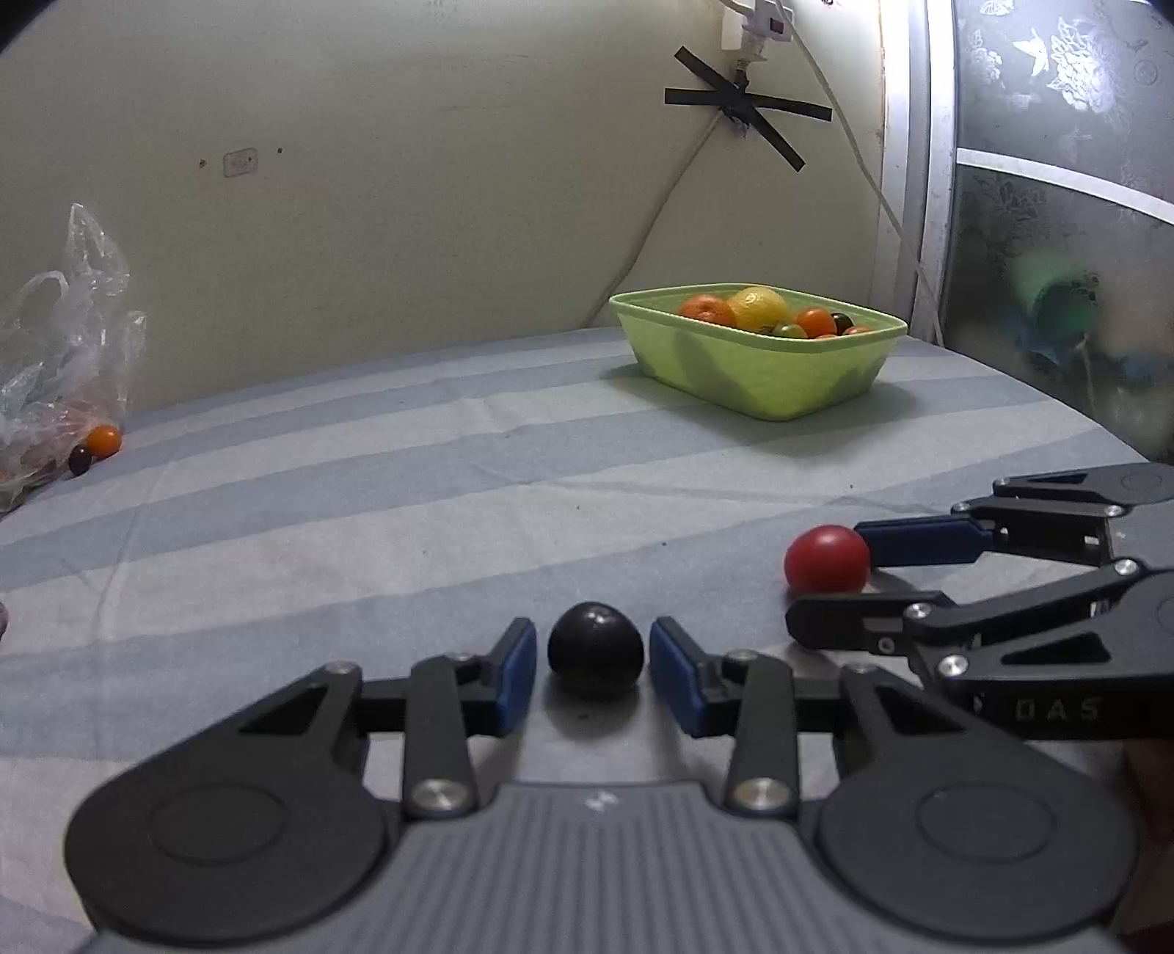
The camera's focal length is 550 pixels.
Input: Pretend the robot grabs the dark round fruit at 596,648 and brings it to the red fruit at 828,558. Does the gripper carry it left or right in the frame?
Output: Right
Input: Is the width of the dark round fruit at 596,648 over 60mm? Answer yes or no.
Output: No
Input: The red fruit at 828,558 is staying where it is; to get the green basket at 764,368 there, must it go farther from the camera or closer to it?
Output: Closer
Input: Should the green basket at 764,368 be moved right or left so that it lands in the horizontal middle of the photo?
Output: Left
